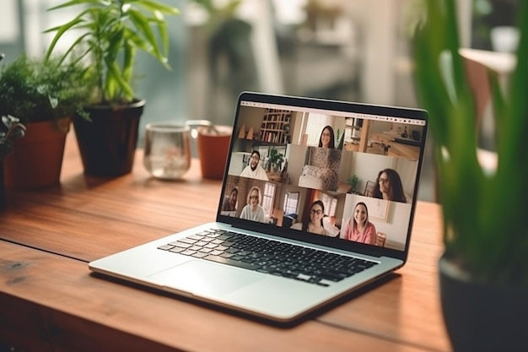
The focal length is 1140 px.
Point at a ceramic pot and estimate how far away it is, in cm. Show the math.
Pixel: (109, 138)
Edge pixels: (94, 175), (122, 105)
Size in pixels = √((122 − 94)² + (175 − 105)²) = 75 px
True size ≈ 11.8 cm
Distance = focal length × true size / size in pixels = 1140 × 11.8 / 75 = 179.4 cm
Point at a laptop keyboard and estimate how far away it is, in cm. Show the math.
Pixel: (269, 256)
Edge pixels: (158, 247), (375, 264)
Size in pixels = √((375 − 158)² + (264 − 247)²) = 218 px
True size ≈ 25.5 cm
Distance = focal length × true size / size in pixels = 1140 × 25.5 / 218 = 133.3 cm
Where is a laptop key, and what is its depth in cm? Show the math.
Pixel: (232, 262)
Edge pixels: (204, 257), (259, 268)
Size in pixels = √((259 − 204)² + (268 − 257)²) = 56 px
True size ≈ 6.5 cm
Distance = focal length × true size / size in pixels = 1140 × 6.5 / 56 = 132.3 cm
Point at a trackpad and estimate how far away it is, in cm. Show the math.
Pixel: (206, 278)
Edge pixels: (149, 277), (262, 278)
Size in pixels = √((262 − 149)² + (278 − 277)²) = 113 px
True size ≈ 12.5 cm
Distance = focal length × true size / size in pixels = 1140 × 12.5 / 113 = 126.1 cm
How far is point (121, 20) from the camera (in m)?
1.77
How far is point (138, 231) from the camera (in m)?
1.48
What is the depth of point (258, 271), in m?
1.28
